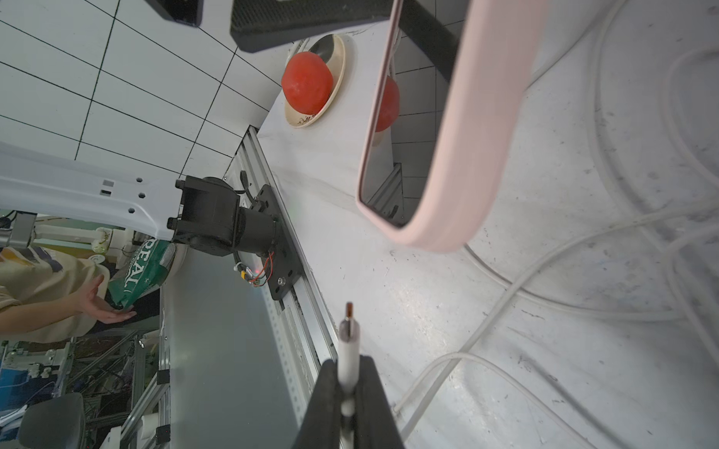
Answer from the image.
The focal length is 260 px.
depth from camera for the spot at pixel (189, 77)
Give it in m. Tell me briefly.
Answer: 0.496 m from the camera.
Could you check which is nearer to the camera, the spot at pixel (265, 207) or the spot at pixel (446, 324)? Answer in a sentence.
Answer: It's the spot at pixel (446, 324).
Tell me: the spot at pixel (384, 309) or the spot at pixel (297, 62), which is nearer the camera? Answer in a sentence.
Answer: The nearer one is the spot at pixel (384, 309).
